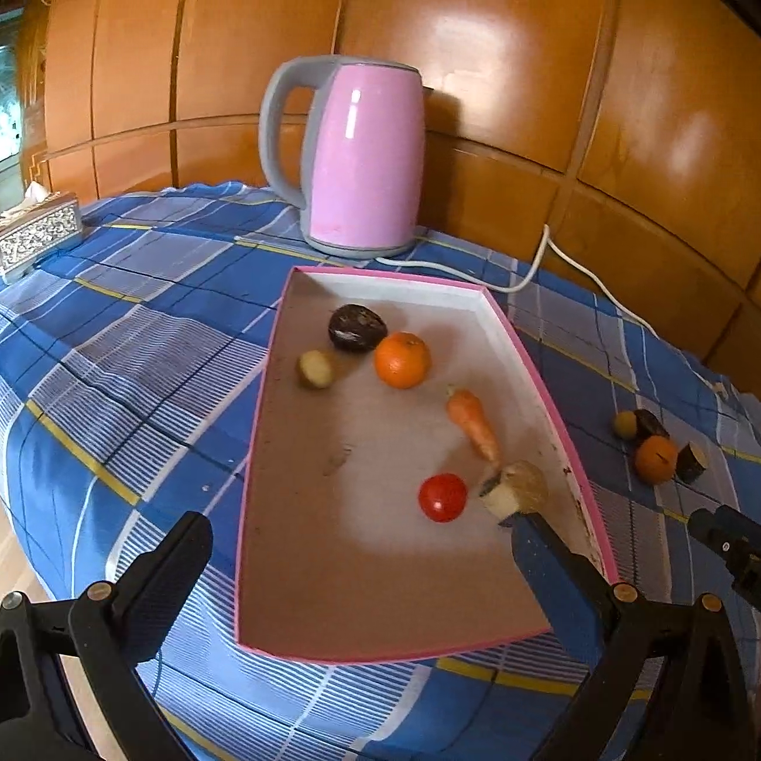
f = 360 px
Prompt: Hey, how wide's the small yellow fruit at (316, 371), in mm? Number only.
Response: 23

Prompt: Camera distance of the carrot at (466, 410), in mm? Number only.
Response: 221

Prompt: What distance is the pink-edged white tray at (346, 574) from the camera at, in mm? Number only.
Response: 159

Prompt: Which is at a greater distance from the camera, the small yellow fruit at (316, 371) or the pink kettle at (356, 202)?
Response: pink kettle

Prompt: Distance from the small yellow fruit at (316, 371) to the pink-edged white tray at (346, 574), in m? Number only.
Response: 0.124

